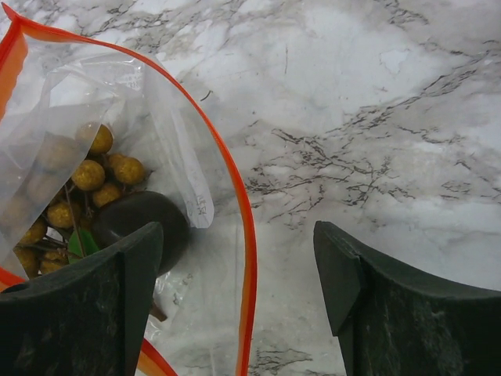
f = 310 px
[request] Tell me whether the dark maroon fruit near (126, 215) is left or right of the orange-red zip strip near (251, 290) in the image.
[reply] left
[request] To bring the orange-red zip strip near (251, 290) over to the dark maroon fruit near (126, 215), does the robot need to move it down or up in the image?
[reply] up
